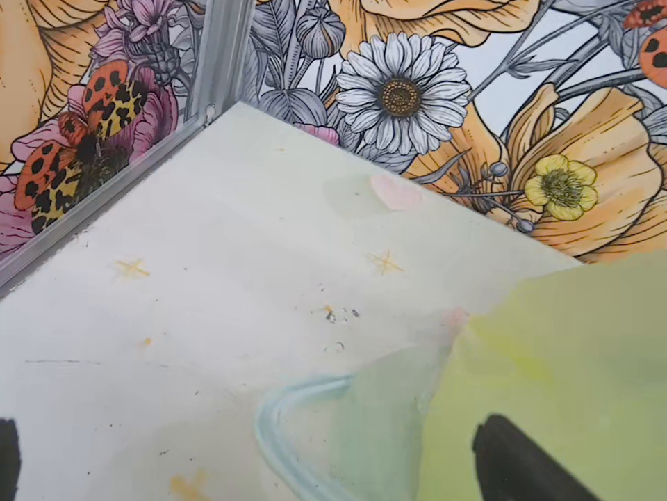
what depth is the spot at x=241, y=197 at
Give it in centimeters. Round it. 39
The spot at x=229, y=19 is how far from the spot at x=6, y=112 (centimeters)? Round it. 26
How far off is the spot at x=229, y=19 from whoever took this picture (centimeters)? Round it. 45
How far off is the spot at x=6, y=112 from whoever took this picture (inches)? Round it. 10
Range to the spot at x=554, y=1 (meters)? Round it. 0.40
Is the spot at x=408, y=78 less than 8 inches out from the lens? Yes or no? No
